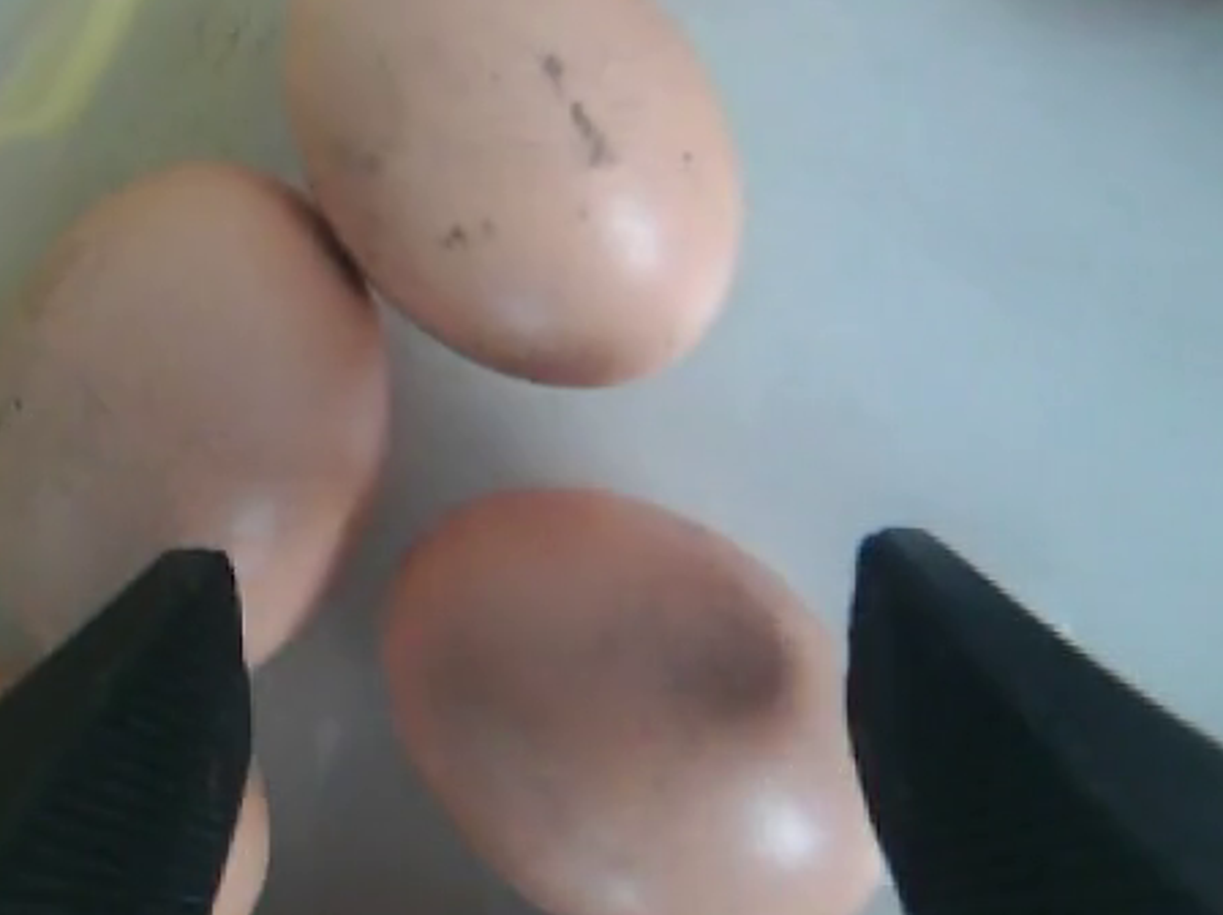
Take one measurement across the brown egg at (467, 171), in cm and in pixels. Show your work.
Physical size ≈ 4.0 cm
Opposite edges: (357, 255), (668, 21)
Size in pixels = √((668 - 357)² + (255 - 21)²) = 389 px
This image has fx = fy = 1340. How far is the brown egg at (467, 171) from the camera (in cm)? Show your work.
Distance = focal length × physical size / size in pixels = 1340 × 4.0 / 389 = 13.8 cm
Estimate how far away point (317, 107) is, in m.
0.137
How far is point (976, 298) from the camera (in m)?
0.175
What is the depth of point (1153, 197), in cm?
17.4
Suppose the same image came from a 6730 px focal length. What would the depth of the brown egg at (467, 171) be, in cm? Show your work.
Distance = focal length × physical size / size in pixels = 6730 × 4.0 / 389 = 69.2 cm
